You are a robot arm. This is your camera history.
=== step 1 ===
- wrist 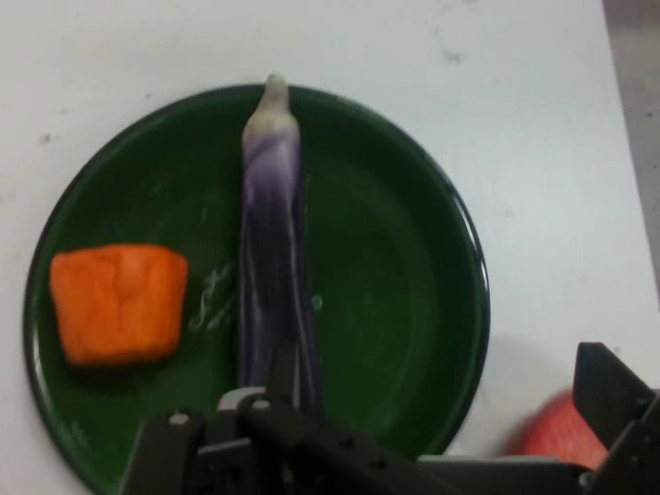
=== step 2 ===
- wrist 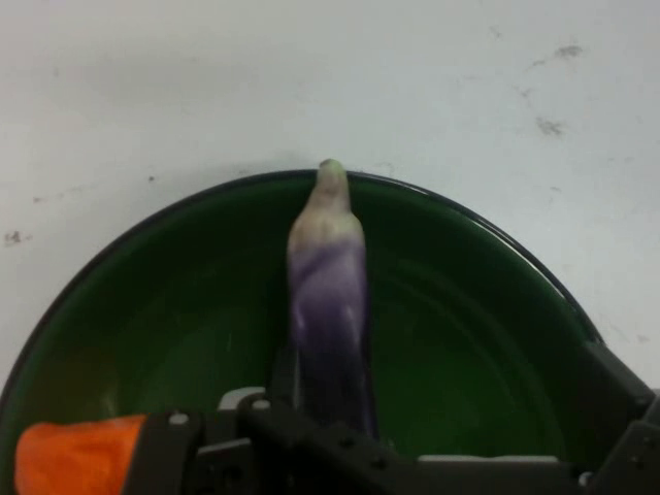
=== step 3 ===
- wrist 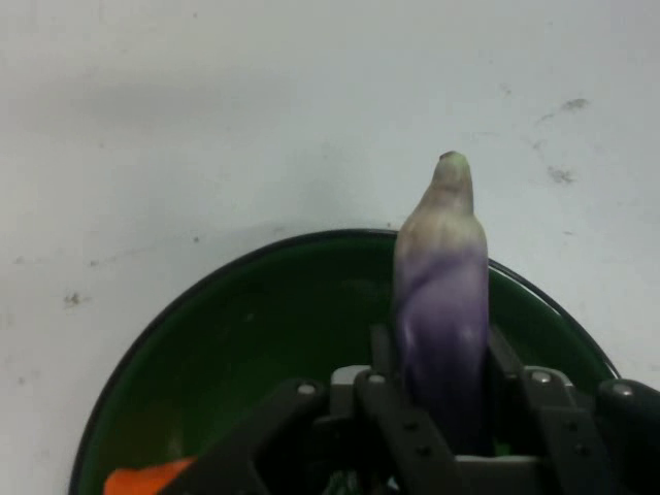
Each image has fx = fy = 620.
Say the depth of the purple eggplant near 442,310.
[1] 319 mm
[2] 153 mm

2

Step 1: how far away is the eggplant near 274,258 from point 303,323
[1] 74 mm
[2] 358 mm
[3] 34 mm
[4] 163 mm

3

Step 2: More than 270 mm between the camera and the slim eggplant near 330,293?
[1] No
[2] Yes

1

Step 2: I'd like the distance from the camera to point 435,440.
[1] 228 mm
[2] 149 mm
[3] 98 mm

1

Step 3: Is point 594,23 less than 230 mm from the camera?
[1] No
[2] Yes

1

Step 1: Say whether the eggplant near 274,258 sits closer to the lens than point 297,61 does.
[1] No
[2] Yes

2

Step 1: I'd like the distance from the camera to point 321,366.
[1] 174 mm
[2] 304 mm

2

